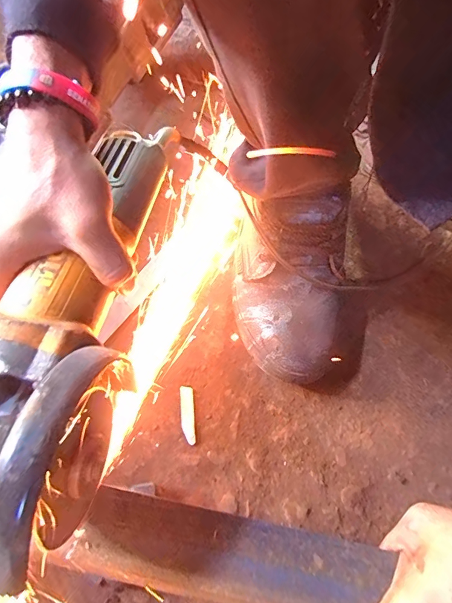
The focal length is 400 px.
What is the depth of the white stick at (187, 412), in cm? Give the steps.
Endpoints: (186, 386), (189, 445)
True size ≈ 5.7 cm
Size in the image = √((189 − 186)² + (445 − 386)²) = 59 px
Distance = focal length × true size ÷ size in the image = 400 × 5.7 ÷ 59 = 38.6 cm
